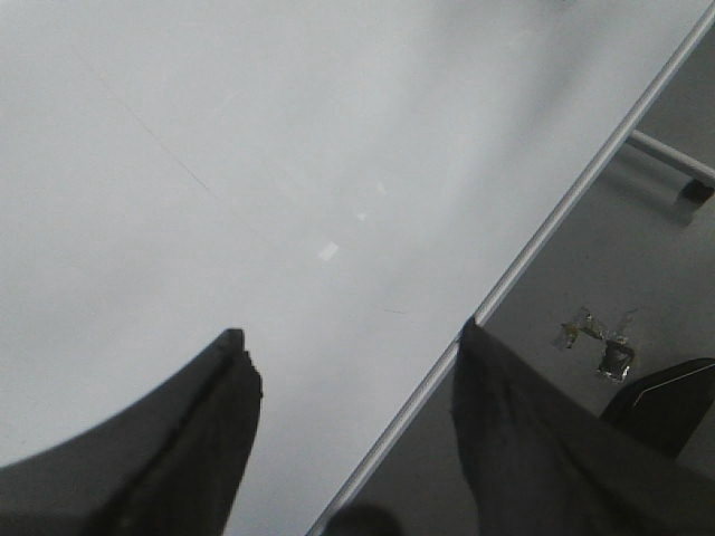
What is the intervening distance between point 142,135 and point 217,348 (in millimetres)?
193

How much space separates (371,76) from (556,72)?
0.554 feet

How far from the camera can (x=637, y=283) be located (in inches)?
44.56

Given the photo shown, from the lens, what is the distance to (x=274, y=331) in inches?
13.49

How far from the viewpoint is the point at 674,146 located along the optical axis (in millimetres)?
1156

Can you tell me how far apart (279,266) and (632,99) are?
0.352 meters

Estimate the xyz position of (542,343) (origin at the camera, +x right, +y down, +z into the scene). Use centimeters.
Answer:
(37.5, 20.4, 112.2)

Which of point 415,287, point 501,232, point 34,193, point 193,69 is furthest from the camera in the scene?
point 501,232

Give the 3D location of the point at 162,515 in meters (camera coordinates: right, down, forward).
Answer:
(-0.025, 0.035, 0.071)

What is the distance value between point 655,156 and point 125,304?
117.4cm

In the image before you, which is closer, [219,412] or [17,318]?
[219,412]

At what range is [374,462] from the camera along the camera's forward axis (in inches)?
16.79

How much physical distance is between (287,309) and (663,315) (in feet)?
3.290

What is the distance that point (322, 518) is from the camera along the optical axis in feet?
1.361

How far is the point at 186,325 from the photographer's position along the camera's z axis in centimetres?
30.8

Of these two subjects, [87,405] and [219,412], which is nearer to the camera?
[219,412]

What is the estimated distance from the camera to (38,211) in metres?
0.251

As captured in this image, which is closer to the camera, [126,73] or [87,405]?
[126,73]

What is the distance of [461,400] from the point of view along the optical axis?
0.115 m

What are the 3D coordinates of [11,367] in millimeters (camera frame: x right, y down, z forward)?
(-166, 60, 264)

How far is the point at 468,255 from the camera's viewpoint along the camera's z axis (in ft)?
1.377

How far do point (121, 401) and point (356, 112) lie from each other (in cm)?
21.1

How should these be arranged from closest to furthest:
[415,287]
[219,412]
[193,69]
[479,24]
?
1. [219,412]
2. [193,69]
3. [479,24]
4. [415,287]
